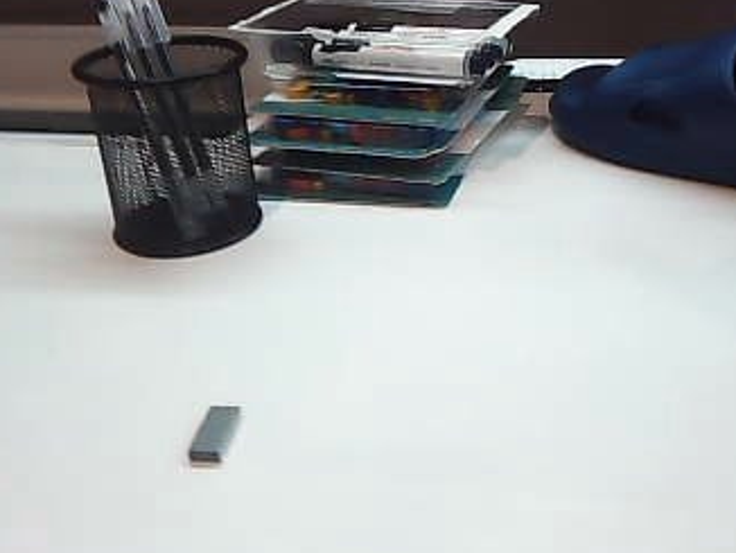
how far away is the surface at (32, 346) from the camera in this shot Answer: roughly 48.4 centimetres
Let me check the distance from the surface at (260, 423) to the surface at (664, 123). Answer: roughly 31.5 centimetres
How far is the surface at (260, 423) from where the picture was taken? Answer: roughly 41.4 centimetres
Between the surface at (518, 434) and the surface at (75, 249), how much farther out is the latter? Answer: roughly 18.5 centimetres
